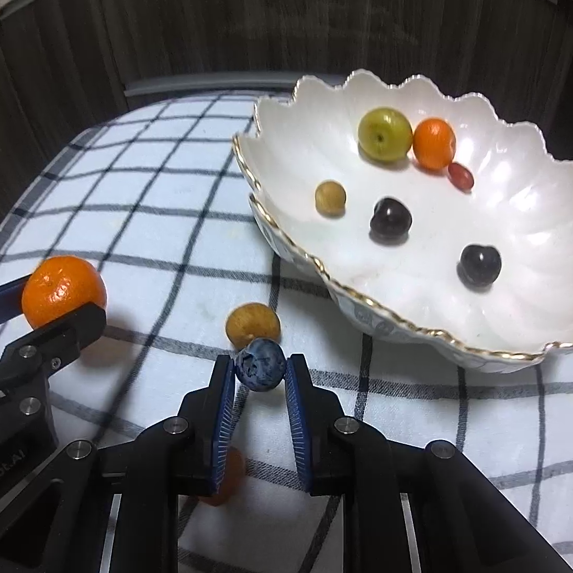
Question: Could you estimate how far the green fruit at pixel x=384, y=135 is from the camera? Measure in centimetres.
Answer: roughly 22.7cm

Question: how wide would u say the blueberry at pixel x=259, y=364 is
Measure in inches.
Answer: roughly 0.7in

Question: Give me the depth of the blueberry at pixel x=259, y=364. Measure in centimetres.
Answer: roughly 11.2cm

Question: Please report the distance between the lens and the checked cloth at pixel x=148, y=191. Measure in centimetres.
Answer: roughly 25.5cm

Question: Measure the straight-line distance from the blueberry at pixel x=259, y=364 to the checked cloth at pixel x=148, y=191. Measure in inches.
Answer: roughly 7.9in

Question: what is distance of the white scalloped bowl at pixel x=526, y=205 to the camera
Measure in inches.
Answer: roughly 7.9in

